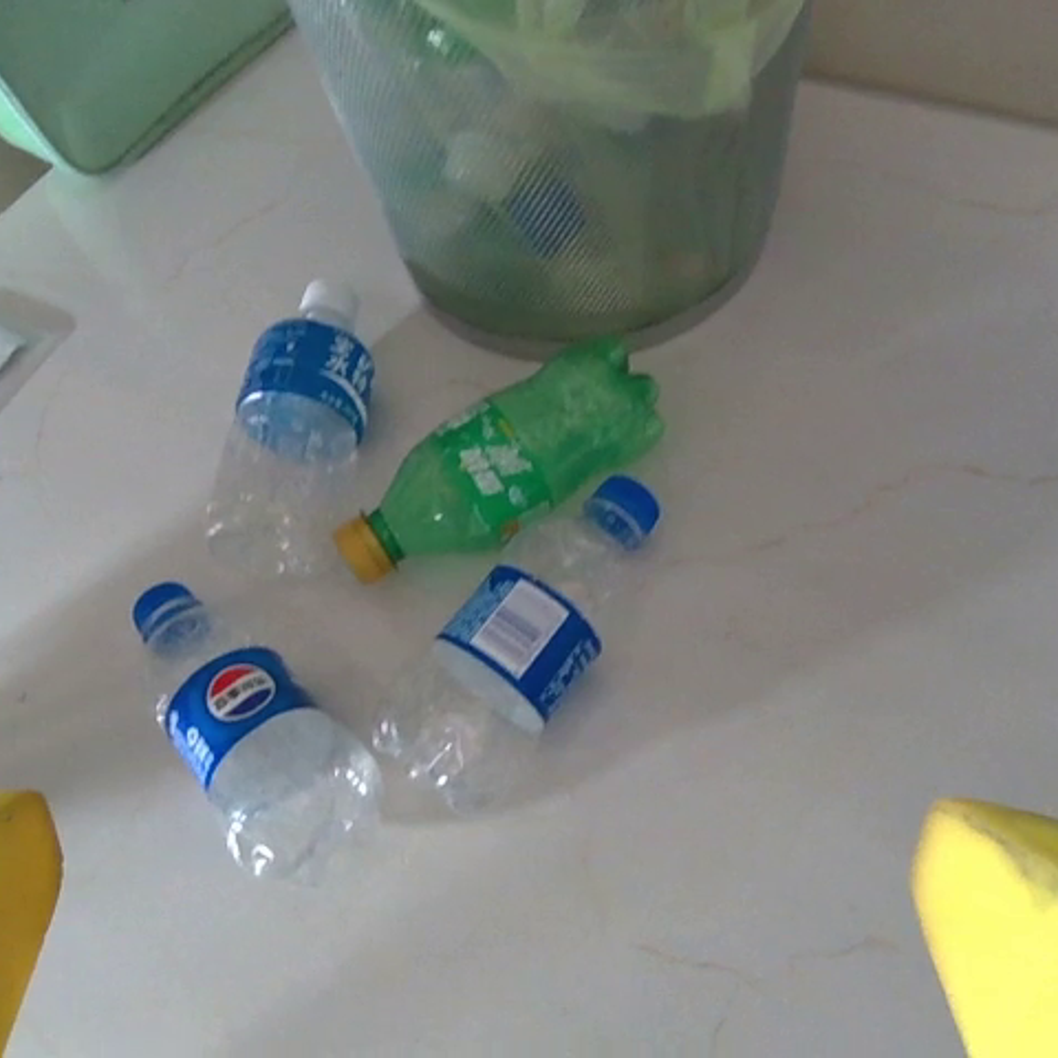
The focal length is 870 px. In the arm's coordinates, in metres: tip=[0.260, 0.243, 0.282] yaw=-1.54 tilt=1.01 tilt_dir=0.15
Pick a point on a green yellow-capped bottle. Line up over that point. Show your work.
Green yellow-capped bottle: at (501, 459)
Where the gripper would land: (604, 978)
Offset right in the image ≈ -0.029 m
Offset up in the image ≈ 0.197 m
Image right, in the arm's axes = (cos(yaw), sin(yaw)) = (cos(-1.54), sin(-1.54)) = (0.031, -1.000)
Image up, in the arm's axes = (-sin(yaw), cos(yaw)) = (1.000, 0.031)
Move = offset right * image right + offset up * image up = -0.029 * (0.031, -1.000) + 0.197 * (1.000, 0.031) = (0.196, 0.035) m
Target = tip + move = (0.260, 0.243) + (0.196, 0.035) = (0.456, 0.278) m
Length of the move = sqrt(0.196^2 + 0.035^2) = 0.199 m
Lined up before the move (within 0.02 m)? 0.199 >= 0.02, so no
